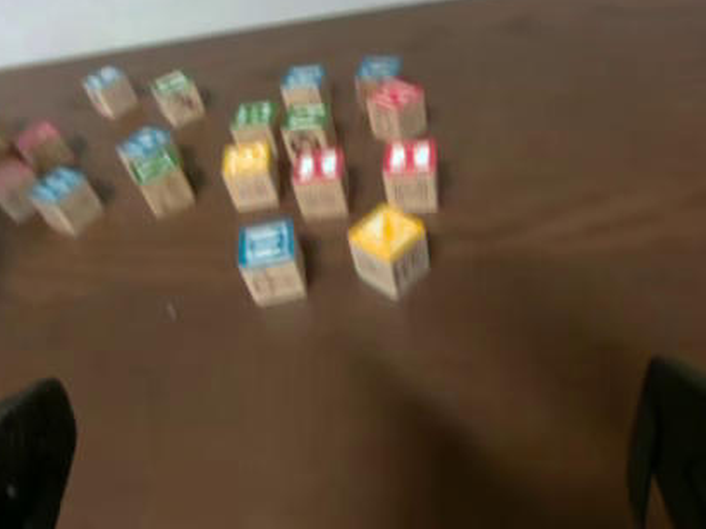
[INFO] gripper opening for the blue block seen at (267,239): 31 mm
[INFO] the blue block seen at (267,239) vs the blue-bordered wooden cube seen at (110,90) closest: the blue block
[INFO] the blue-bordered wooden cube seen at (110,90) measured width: 38 mm
